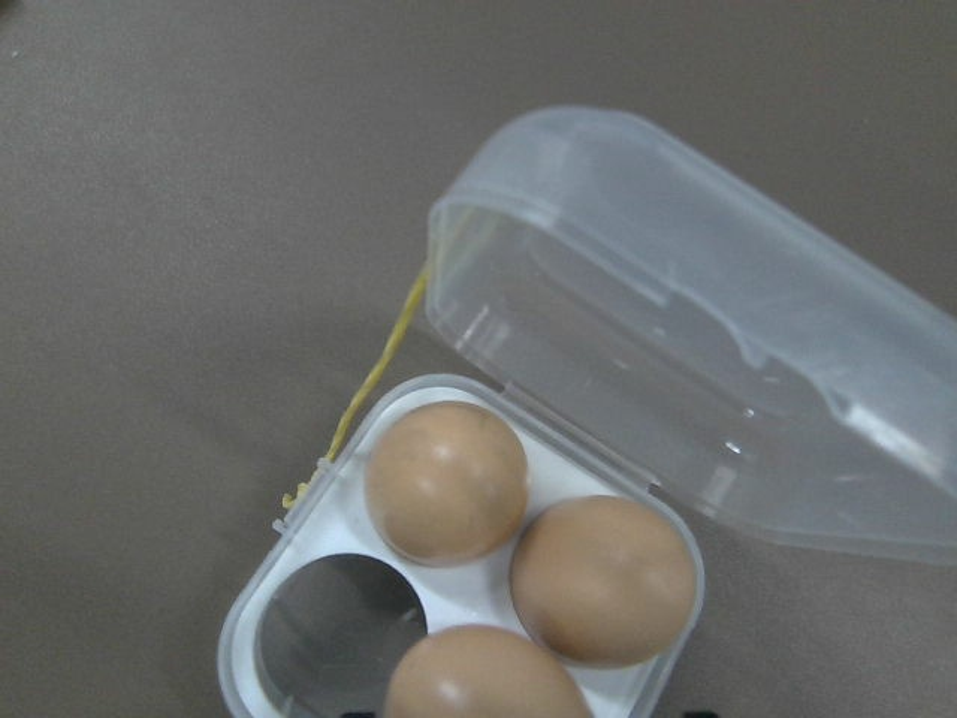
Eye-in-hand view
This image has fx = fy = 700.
<question>What distance separates the egg located at (446, 485) from the camera in cm?</question>
<answer>16.0 cm</answer>
<question>Any idea how wide the egg located at (446, 485) is in cm?</question>
<answer>4.0 cm</answer>
